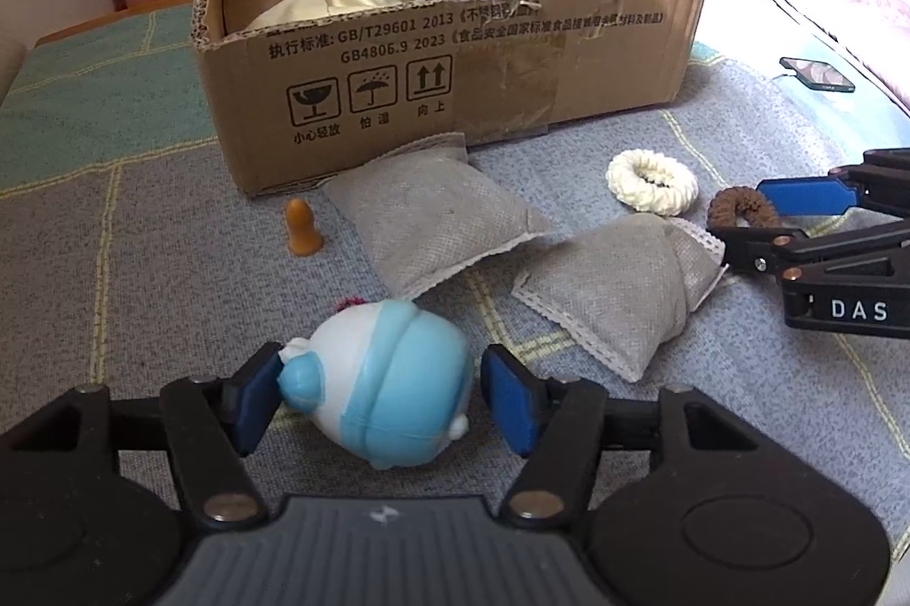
| the toy at pixel [383, 374] width, estimated | 0.046 meters. |
| camera range to the cardboard box at pixel [306, 101] | 0.196 meters. |
| the cardboard box at pixel [306, 101] / the grey pouch at pixel [623, 286] distance | 0.136 meters. |
